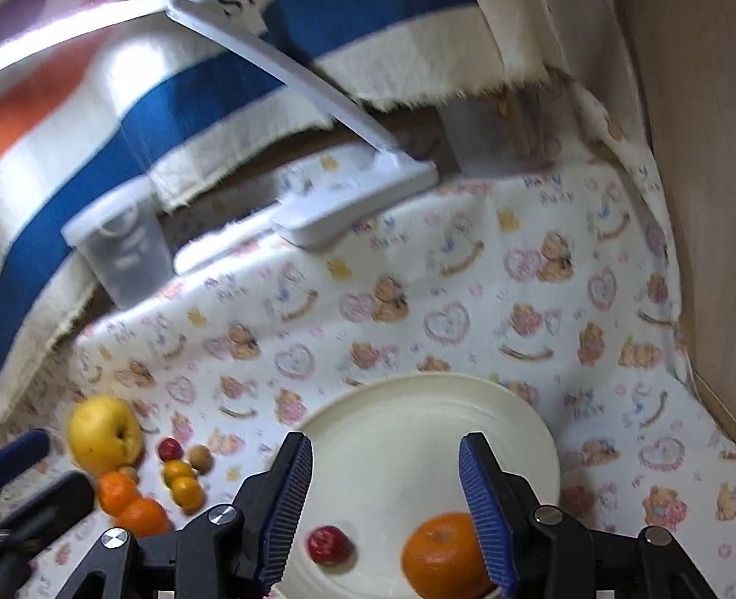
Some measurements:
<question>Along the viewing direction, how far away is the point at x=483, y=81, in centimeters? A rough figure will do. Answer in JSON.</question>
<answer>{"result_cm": 19}</answer>
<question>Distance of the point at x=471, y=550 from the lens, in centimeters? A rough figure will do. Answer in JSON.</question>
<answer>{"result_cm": 14}</answer>
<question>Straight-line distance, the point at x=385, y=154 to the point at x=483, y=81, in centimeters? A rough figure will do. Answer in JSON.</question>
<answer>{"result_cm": 13}</answer>
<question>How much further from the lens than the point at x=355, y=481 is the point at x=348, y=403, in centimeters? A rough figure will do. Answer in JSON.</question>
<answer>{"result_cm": 5}</answer>
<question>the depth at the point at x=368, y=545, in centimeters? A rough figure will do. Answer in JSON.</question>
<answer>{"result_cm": 19}</answer>
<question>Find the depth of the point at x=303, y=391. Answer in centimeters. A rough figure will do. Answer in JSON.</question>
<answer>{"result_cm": 33}</answer>
